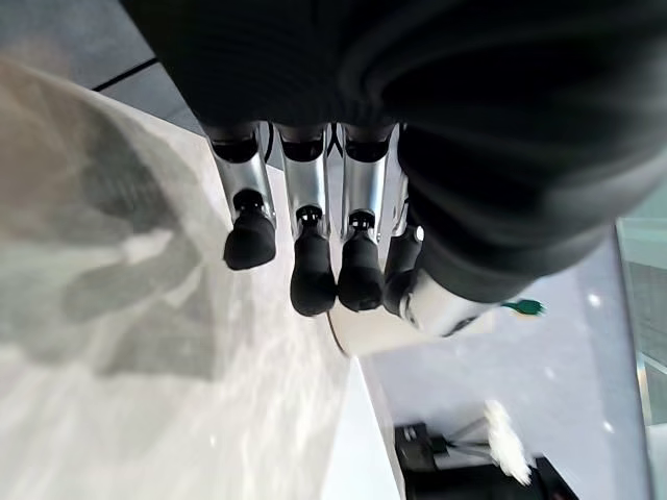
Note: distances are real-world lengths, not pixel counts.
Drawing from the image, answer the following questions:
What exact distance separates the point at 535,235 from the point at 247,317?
13.9 cm

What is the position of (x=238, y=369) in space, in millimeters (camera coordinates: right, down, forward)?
(-45, 44, 143)

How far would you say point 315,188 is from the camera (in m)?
0.135

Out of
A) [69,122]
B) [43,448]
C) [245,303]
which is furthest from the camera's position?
[245,303]

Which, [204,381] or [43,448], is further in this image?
[204,381]

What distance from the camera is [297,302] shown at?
11.7cm

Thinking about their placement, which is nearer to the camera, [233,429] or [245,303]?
[233,429]

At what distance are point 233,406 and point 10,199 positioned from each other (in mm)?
100

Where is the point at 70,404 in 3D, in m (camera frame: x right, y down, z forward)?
(-0.062, 0.031, 0.074)

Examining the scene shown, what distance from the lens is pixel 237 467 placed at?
0.126 m

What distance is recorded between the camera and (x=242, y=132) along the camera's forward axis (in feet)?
0.346

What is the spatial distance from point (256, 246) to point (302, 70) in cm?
6.8

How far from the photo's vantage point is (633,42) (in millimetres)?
35

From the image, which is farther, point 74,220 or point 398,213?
point 398,213

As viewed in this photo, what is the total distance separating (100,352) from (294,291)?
0.194 ft

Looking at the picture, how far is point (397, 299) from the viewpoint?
0.371 feet

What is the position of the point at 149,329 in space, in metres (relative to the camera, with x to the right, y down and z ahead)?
(-0.060, 0.019, 0.101)

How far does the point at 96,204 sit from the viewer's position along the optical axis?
0.094m

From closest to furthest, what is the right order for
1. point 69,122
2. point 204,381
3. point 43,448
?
point 43,448 < point 69,122 < point 204,381

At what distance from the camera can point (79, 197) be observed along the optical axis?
89mm

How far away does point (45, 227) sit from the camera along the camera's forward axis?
7.8cm

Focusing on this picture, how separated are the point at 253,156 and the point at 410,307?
0.254ft

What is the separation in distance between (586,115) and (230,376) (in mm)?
139
